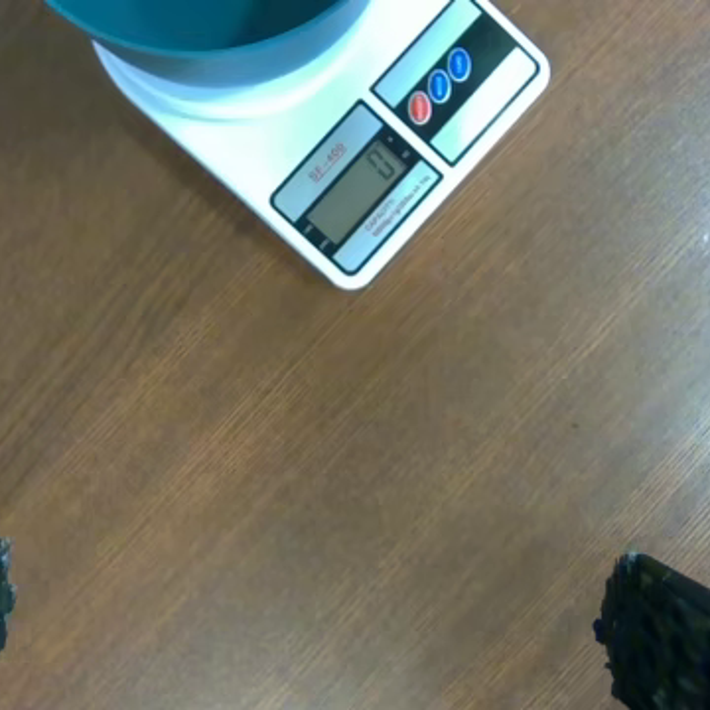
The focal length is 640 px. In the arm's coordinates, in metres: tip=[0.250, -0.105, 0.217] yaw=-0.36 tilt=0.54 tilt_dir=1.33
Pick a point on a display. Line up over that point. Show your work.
Display: pixel (379, 168)
Where the gripper would land: (345, 460)
Gap right in the picture ~ 0.016 m
Gap up in the picture ~ 0.142 m
Picture right, in the arm's axes = (cos(yaw), sin(yaw)) = (cos(-0.36), sin(-0.36)) = (0.936, -0.352)
Picture up, in the arm's axes = (-sin(yaw), cos(yaw)) = (0.352, 0.936)
Move = gap right * picture right + gap up * picture up = 0.016 * (0.936, -0.352) + 0.142 * (0.352, 0.936) = (0.065, 0.127) m
New position = tip + move = (0.250, -0.105) + (0.065, 0.127) = (0.315, 0.022) m
Length of the move = sqrt(0.065**2 + 0.127**2) = 0.143 m
Lined up already (within 0.02 m)? 0.143 >= 0.02, so no
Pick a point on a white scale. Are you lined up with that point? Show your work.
White scale: pixel (344, 144)
Where the gripper would land: (345, 460)
Gap right in the picture ~ -0.001 m
Gap up in the picture ~ 0.153 m
Picture right, in the arm's axes = (cos(yaw), sin(yaw)) = (cos(-0.36), sin(-0.36)) = (0.936, -0.352)
Picture up, in the arm's axes = (-sin(yaw), cos(yaw)) = (0.352, 0.936)
Move = gap right * picture right + gap up * picture up = -0.001 * (0.936, -0.352) + 0.153 * (0.352, 0.936) = (0.053, 0.144) m
New position = tip + move = (0.250, -0.105) + (0.053, 0.144) = (0.303, 0.039) m
Length of the move = sqrt(0.053**2 + 0.144**2) = 0.153 m
Lined up (within 0.02 m)? 0.153 >= 0.02, so no
